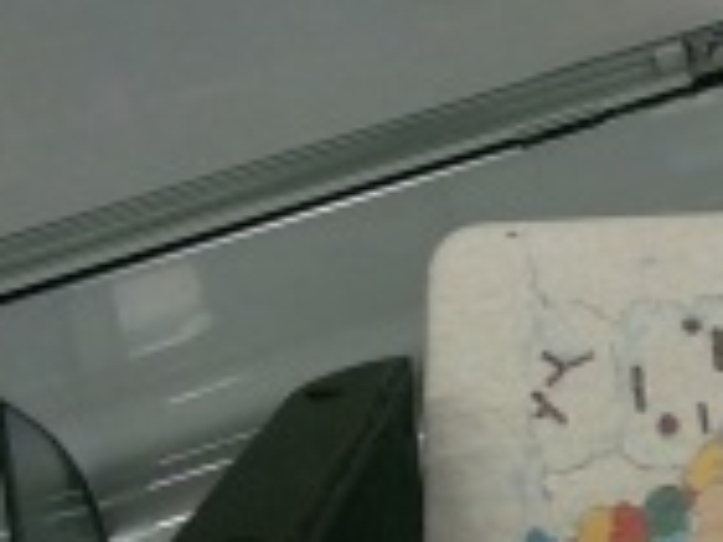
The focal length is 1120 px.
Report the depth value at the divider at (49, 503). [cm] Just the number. 15.2
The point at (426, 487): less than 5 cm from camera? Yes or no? no
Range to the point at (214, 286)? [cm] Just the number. 14.1
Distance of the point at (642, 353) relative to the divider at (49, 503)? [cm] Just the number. 9.1
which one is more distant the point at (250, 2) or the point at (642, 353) point at (250, 2)
